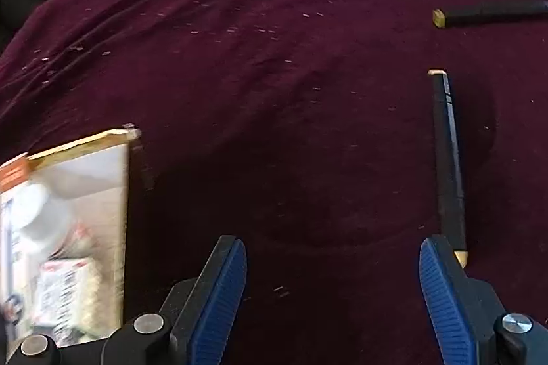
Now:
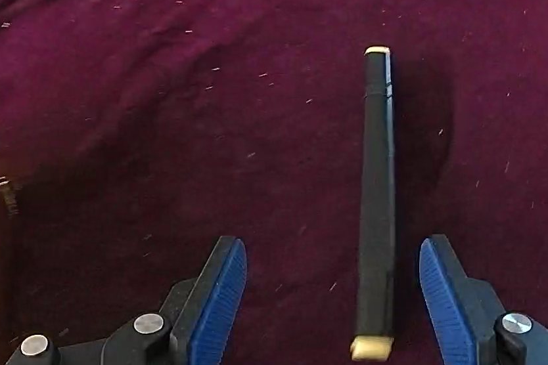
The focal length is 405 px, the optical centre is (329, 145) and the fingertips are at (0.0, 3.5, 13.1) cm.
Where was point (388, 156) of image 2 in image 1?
[453, 144]
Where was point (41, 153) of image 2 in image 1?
[173, 150]
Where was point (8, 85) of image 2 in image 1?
[120, 101]
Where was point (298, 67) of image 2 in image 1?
[379, 87]
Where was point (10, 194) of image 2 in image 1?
[149, 180]
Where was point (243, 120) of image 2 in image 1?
[344, 123]
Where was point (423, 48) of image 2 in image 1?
[470, 71]
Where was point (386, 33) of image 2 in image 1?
[441, 61]
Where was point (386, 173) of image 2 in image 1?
[452, 156]
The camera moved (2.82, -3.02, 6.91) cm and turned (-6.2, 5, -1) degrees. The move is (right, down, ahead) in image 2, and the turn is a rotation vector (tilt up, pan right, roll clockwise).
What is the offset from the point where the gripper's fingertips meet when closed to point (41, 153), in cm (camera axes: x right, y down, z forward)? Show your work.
Same point in image 1: (173, 150)
Lens distortion: too large to triangulate
Depth by eye: about 18.1 cm
Right of the camera: about -15.8 cm
Down from the camera: about 0.5 cm
From the fingertips = (right, down, depth) - fingertips = (-15.8, 0.5, 18.1) - (0.0, 3.5, 13.1) = (-15.8, -3.0, 5.0) cm
If I closed now, would that point be between the fingertips? no
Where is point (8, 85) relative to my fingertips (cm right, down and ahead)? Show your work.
Same point in image 1: (120, 101)
Lens distortion: too large to triangulate
Depth by eye: about 21.6 cm
Right of the camera: about -22.6 cm
Down from the camera: about -4.2 cm
From the fingertips = (right, down, depth) - fingertips = (-22.6, -4.2, 21.6) - (0.0, 3.5, 13.1) = (-22.6, -7.7, 8.5) cm
If I closed now, would that point be between the fingertips? no
